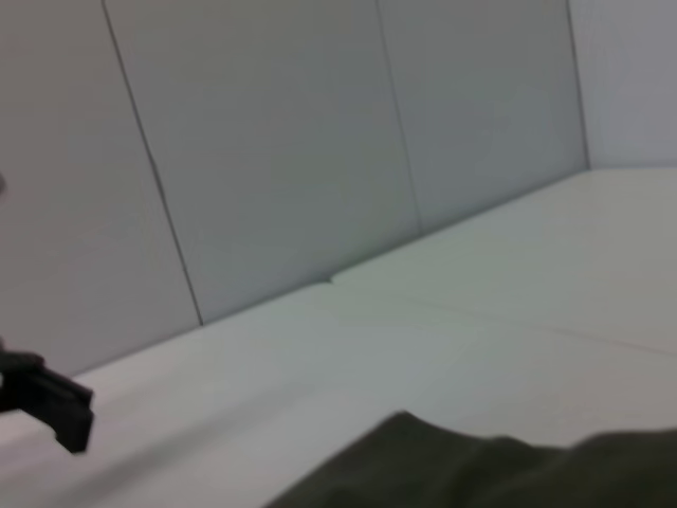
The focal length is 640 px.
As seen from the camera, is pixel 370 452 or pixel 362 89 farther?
pixel 362 89

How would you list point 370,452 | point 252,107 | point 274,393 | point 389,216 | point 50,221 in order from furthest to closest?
1. point 389,216
2. point 252,107
3. point 50,221
4. point 274,393
5. point 370,452

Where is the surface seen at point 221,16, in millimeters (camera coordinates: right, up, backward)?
(-155, 301, -813)

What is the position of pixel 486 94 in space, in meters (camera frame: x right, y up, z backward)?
(0.232, 0.264, -1.059)

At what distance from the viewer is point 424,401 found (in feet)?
1.624

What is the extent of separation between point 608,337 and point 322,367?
0.839 feet

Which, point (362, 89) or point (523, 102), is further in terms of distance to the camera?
point (523, 102)

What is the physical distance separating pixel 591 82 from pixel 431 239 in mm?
432

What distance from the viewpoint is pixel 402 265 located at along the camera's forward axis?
35.06 inches

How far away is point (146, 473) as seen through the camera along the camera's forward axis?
501 millimetres

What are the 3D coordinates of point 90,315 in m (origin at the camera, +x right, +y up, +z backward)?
(-0.302, -0.072, -0.767)

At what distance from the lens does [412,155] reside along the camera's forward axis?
0.996 m

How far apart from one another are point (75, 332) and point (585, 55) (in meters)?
0.930

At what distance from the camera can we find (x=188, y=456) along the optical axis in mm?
511

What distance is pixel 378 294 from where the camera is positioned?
2.593ft

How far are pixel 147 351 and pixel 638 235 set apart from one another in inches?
23.91

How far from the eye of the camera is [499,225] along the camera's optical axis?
3.195ft

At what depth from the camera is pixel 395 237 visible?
3.278ft

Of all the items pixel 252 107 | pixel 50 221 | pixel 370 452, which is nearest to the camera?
pixel 370 452

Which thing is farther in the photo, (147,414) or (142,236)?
(142,236)

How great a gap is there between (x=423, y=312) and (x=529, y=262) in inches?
6.40

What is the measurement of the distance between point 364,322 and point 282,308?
0.531 ft

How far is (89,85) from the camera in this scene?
74.0cm
